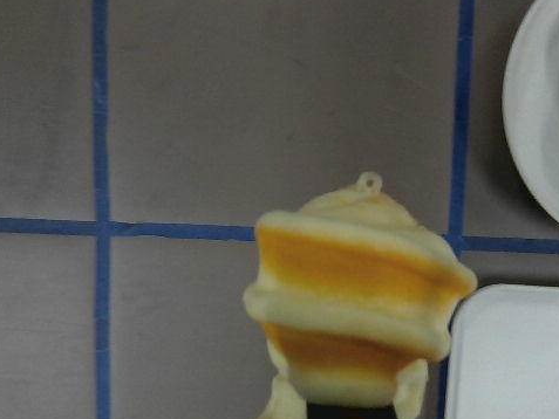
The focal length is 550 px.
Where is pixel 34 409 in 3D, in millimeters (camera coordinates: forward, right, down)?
(389, -171, 140)

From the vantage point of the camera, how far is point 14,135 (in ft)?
1.213

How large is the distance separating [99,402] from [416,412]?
296mm

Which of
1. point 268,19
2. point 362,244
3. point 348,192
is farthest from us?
point 268,19

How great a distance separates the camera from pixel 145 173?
37.0 centimetres

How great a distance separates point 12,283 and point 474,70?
0.344 m

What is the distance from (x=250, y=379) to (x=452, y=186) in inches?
7.64

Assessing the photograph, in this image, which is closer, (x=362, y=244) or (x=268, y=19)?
(x=362, y=244)

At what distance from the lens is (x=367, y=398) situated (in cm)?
13.6

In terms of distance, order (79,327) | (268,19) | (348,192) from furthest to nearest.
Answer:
(79,327) > (268,19) > (348,192)

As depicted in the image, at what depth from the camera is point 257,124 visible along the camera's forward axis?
1.197 feet

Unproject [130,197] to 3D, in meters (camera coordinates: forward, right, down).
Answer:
(0.372, -0.100, -0.008)

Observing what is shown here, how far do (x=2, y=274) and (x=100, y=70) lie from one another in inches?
6.05

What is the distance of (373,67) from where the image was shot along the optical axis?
0.359 m

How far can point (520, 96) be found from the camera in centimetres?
35.0

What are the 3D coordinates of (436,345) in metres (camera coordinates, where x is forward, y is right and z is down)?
(0.140, 0.041, 0.036)

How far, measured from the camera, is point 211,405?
0.385 metres

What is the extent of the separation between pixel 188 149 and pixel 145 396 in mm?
175

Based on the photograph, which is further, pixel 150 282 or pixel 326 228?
pixel 150 282

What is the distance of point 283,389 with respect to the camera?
144 mm

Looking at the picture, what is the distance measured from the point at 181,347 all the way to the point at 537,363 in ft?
0.819

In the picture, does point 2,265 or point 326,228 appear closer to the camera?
point 326,228

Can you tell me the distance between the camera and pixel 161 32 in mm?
360
